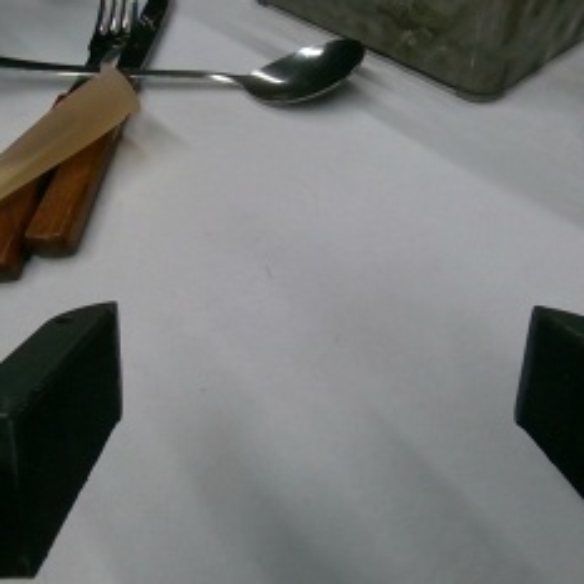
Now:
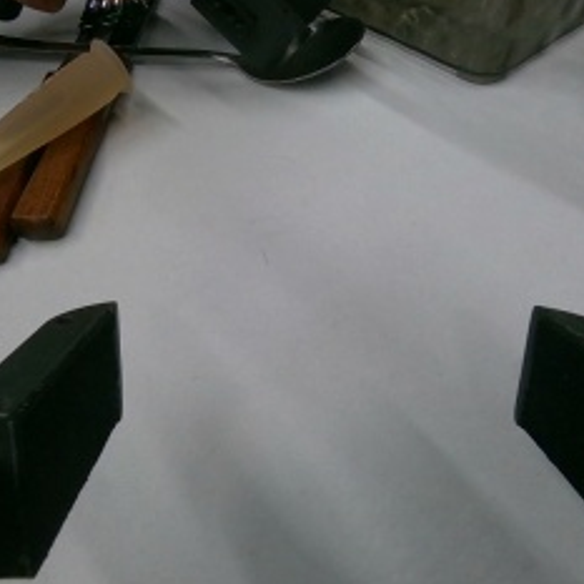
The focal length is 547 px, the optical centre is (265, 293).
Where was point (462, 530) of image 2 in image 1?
[461, 536]
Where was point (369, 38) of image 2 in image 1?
[369, 59]
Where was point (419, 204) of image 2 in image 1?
[419, 220]
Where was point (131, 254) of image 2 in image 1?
[140, 270]
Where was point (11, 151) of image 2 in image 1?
[25, 172]
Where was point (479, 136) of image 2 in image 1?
[477, 154]
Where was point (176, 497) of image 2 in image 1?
[185, 505]
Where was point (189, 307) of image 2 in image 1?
[196, 321]
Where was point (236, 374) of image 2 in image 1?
[242, 386]
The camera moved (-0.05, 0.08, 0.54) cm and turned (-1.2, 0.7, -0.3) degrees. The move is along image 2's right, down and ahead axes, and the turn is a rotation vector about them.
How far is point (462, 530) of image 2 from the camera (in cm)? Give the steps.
Same point in image 1: (461, 536)
Lens distortion: small
Without the rotation = (461, 536) rotated by (1.2, -0.7, 0.3) degrees = (451, 522)
Disparity in x = 451 − 462 = -11 px
Pixels from centre = 451 − 265 = 186 px
Depth = (focal length × move right − pixels from centre × move ahead) ÷ disparity = (547 × (-0.05) − 186 × 0.54) ÷ (-11) = (-27.35 − 100.44) ÷ (-11) = -127.79 ÷ (-11) = 11.6 cm
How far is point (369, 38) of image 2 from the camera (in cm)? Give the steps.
Same point in image 1: (369, 59)
Lens distortion: small
Without the rotation = (369, 59) rotated by (1.2, -0.7, 0.3) degrees = (364, 46)
Disparity in y = 46 − 38 = 8 px, too small to triangulate
Depth by eye ≈ 22.8 cm
